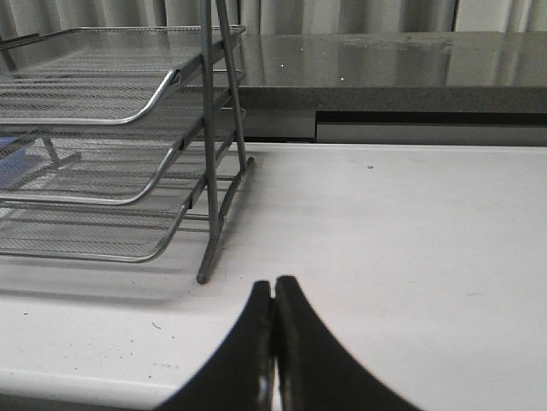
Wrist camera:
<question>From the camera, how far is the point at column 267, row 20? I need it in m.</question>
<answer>1.244m.</answer>
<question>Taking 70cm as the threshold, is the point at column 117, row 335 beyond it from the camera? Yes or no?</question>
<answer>No.</answer>
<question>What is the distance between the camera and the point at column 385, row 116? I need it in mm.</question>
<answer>679mm.</answer>
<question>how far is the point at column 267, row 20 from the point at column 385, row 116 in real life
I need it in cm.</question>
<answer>71.0cm.</answer>
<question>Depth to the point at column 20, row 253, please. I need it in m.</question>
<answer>0.370m.</answer>
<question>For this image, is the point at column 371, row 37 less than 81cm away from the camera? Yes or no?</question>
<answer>No.</answer>
